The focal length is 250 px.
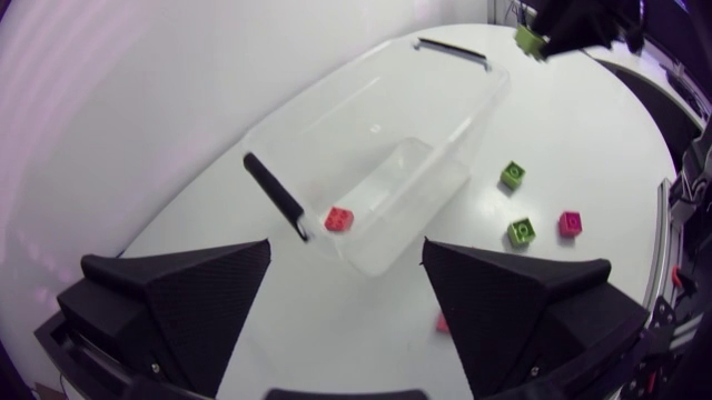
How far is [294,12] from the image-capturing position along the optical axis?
510 millimetres

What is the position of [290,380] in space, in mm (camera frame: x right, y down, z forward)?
(-70, 257, 245)

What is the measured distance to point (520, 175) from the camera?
32.5cm

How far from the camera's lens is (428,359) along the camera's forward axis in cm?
22.9

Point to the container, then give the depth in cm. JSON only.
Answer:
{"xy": [323, 106], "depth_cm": 30.7}

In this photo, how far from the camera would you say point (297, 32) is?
54.7 cm

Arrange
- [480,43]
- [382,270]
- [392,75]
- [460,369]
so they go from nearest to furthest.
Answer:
[460,369] < [382,270] < [392,75] < [480,43]

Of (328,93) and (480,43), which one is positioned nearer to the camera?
(328,93)

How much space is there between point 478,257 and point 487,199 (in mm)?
316

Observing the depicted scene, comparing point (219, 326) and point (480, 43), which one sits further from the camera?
point (480, 43)

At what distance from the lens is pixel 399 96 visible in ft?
1.238

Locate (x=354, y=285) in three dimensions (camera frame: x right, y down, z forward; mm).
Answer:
(12, 137, 313)

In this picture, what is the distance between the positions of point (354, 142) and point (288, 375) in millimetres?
340

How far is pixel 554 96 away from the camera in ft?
1.382

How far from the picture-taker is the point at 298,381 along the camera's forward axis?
24.2 centimetres

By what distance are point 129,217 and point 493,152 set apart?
0.823 metres

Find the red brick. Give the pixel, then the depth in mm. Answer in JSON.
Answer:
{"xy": [339, 218], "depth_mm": 353}

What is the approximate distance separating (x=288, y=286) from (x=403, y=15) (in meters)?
0.874

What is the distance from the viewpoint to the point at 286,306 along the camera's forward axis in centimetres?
31.3
